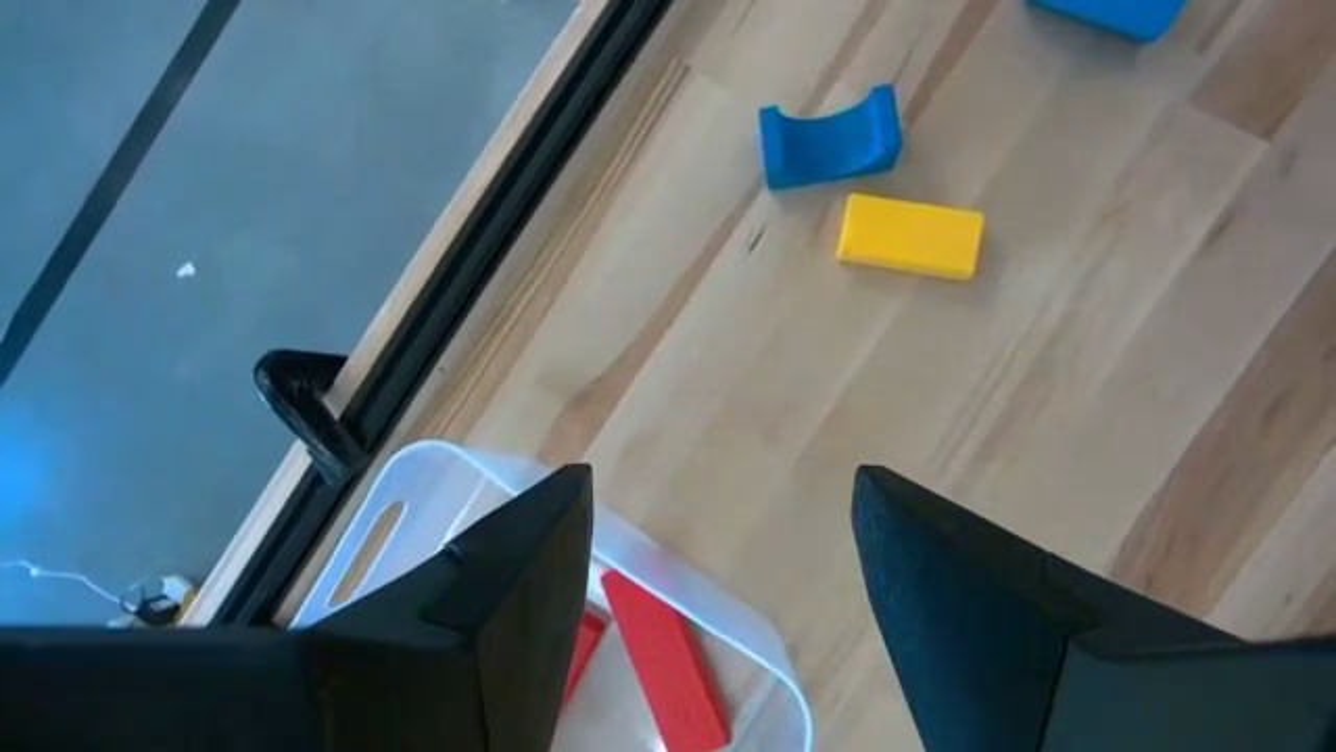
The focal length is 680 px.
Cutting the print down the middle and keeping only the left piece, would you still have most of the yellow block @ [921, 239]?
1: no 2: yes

1

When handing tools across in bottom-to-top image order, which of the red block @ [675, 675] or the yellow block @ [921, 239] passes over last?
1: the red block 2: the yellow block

2

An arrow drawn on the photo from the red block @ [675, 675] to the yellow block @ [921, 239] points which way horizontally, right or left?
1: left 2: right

2

